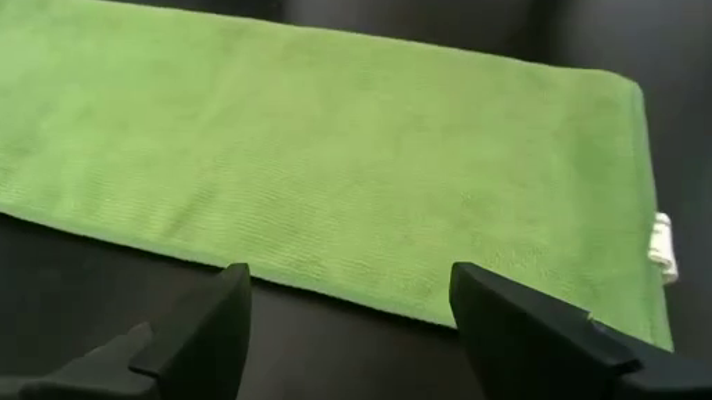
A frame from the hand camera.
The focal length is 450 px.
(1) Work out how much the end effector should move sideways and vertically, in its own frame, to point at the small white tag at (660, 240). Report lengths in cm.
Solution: Move 14.0 cm to the right and 2.1 cm down.
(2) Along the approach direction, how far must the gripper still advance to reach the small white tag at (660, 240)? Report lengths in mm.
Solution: 78 mm or so.
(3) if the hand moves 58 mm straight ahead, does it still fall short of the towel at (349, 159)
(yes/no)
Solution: yes
